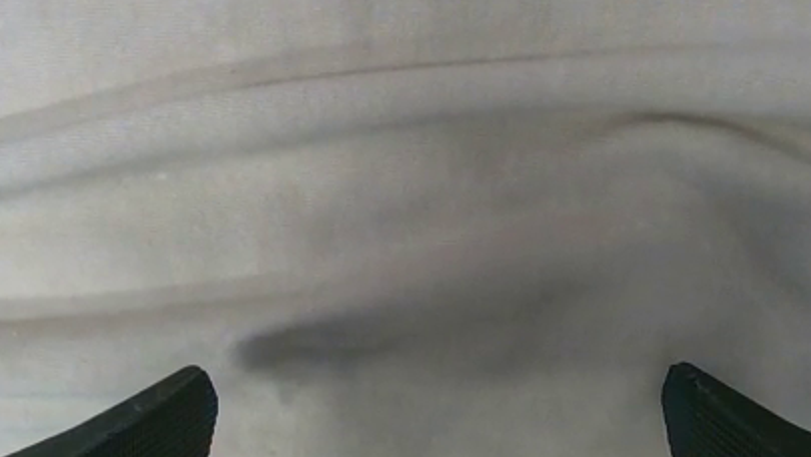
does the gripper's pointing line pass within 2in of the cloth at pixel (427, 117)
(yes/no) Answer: yes
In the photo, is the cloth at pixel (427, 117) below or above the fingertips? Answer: above
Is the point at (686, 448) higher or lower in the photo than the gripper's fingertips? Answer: lower
